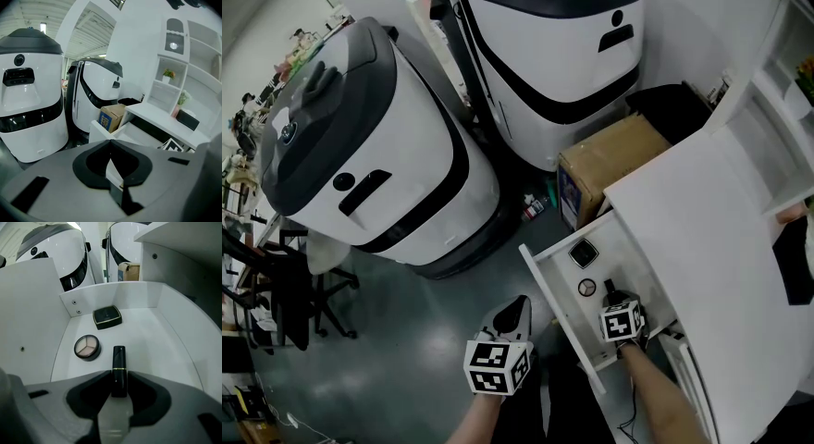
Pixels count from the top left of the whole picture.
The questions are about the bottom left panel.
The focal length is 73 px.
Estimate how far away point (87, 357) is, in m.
0.11
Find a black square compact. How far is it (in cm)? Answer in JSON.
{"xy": [106, 316], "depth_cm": 16.7}
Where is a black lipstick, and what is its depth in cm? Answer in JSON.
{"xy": [119, 360], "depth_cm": 12.1}
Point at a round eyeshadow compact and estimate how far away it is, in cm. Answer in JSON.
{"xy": [88, 347], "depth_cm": 12.5}
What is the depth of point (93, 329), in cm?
17.1
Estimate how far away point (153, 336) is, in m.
0.15
